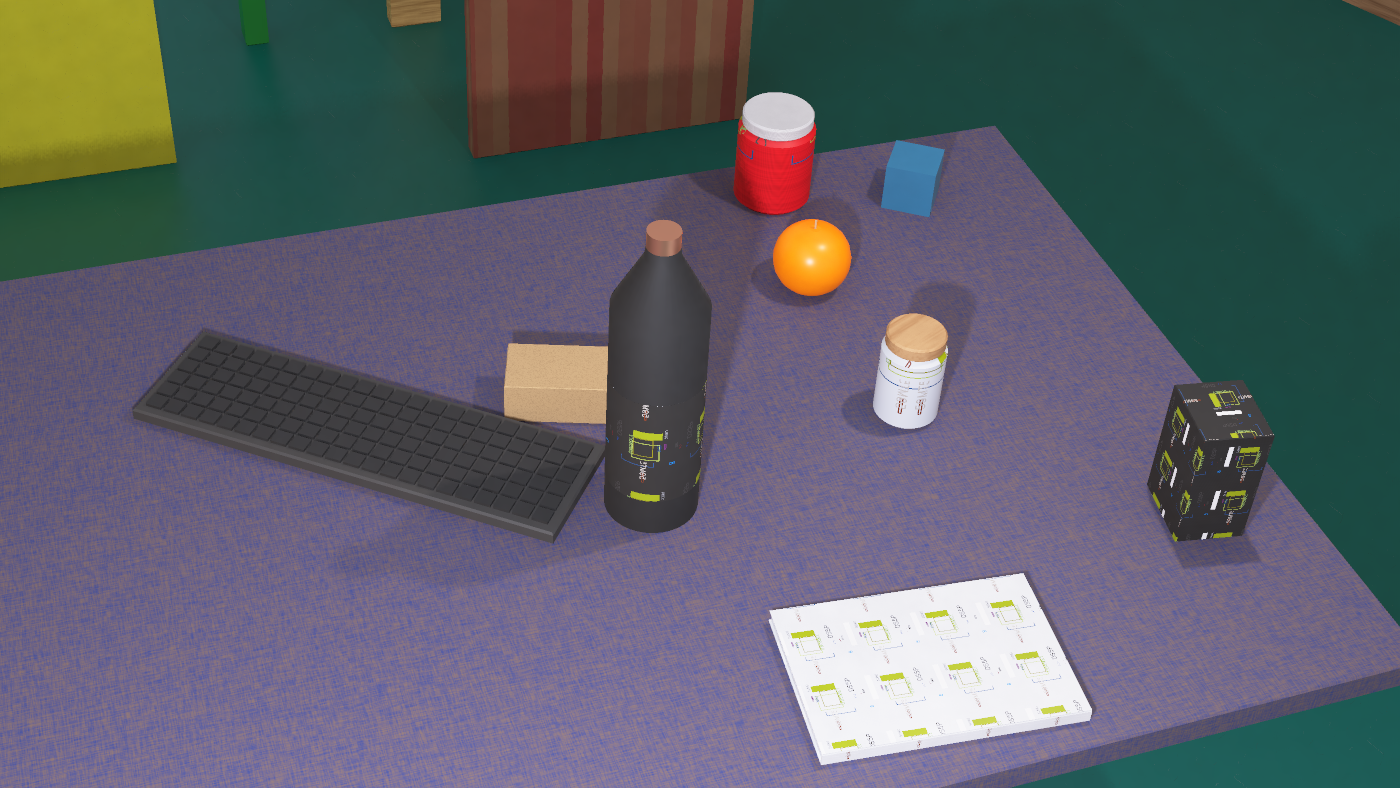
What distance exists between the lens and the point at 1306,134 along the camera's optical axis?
373.4 cm

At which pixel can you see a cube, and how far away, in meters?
(912,178), 2.186 meters

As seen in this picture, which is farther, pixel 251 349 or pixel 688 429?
pixel 251 349

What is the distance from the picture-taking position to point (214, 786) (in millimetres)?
1575

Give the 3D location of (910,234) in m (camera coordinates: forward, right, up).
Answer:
(2.185, 0.232, 0.176)

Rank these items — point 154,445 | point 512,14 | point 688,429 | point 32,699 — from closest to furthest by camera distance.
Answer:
1. point 32,699
2. point 688,429
3. point 154,445
4. point 512,14

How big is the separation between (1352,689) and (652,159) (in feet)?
6.738

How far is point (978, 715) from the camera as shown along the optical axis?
65.13 inches

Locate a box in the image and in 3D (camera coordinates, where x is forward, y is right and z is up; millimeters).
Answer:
(1209,460), at (1775, 457, -60)

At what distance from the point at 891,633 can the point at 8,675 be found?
746mm

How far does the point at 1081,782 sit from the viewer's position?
100.18 inches

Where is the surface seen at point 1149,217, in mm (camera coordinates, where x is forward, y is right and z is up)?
(3502, 795, 312)

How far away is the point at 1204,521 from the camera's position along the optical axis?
1829 mm

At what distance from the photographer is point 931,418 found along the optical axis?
1938 millimetres

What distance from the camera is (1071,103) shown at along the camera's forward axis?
12.379 ft

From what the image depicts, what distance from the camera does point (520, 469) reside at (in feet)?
6.064

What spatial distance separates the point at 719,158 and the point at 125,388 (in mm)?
1799

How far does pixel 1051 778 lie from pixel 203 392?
123.5cm

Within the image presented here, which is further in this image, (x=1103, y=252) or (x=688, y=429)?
(x=1103, y=252)
